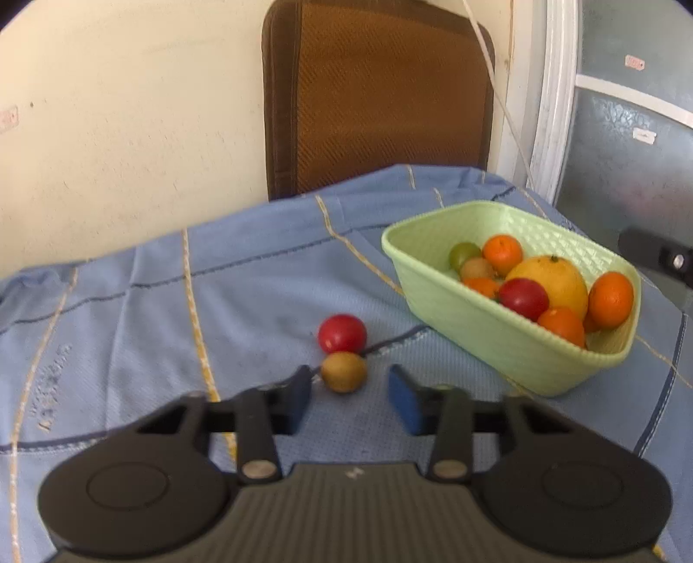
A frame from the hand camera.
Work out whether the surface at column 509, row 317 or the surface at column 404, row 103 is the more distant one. The surface at column 404, row 103.
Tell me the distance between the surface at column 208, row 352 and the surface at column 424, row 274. Around 14 cm.
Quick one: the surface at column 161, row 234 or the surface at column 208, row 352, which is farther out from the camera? The surface at column 161, row 234.
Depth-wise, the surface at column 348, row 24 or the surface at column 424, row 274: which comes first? The surface at column 424, row 274.
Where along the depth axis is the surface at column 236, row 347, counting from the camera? Around 19 cm.
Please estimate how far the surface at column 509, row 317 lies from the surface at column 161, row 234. Around 37 cm.
